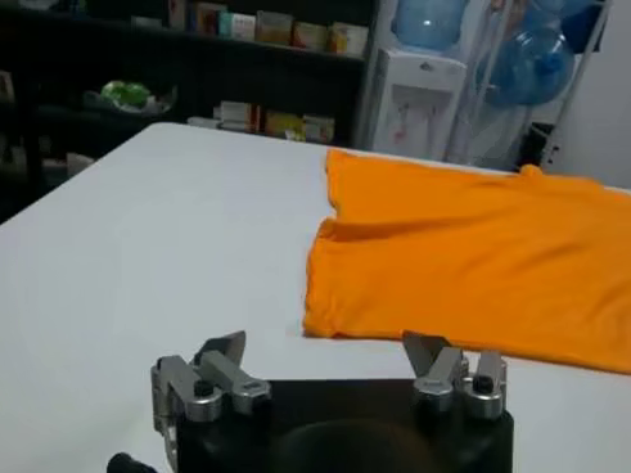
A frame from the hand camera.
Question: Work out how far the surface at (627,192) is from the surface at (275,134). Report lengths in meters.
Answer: 1.440 meters

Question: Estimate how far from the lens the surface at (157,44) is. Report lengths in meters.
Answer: 1.862 meters

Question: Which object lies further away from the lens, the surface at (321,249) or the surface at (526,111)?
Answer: The surface at (526,111)

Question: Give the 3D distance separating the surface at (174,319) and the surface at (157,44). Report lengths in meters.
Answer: 1.900 meters

